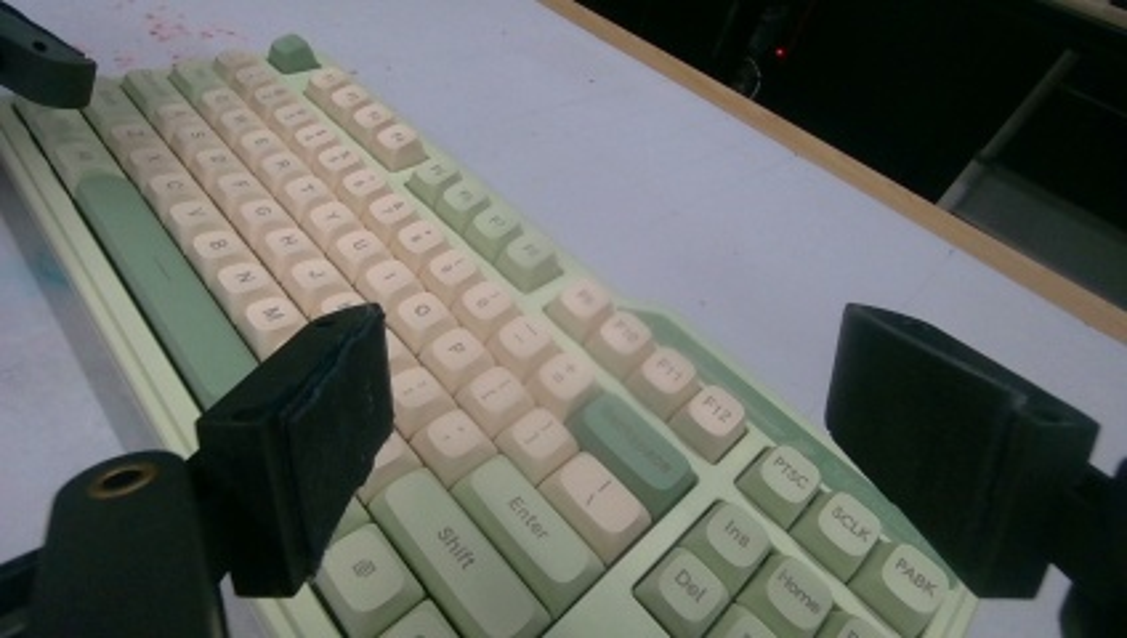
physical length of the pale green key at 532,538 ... 0.040 m
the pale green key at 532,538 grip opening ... 0.016 m
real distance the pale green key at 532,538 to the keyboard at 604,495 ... 0.022 m
